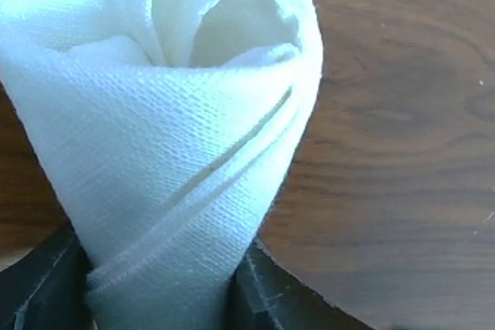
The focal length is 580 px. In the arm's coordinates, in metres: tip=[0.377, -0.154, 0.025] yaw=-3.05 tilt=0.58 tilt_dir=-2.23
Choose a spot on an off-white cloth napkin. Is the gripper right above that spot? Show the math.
Off-white cloth napkin: pixel (156, 41)
Going straight down, the gripper lands at: (159, 229)
Offset right in the picture ≈ 0.001 m
Offset up in the picture ≈ 0.049 m
Picture right, in the arm's axes = (cos(yaw), sin(yaw)) = (cos(-3.05), sin(-3.05)) = (-0.996, -0.091)
Picture up, in the arm's axes = (-sin(yaw), cos(yaw)) = (0.091, -0.996)
Move = offset right × picture right + offset up × picture up = 0.001 × (-0.996, -0.091) + 0.049 × (0.091, -0.996) = (0.003, -0.049) m
Goal = tip + move = (0.377, -0.154) + (0.003, -0.049) = (0.380, -0.203) m
Length of the move = √(0.003² + (-0.049)²) = 0.049 m
Lined up (within 0.02 m)? 0.049 ≥ 0.02, so no
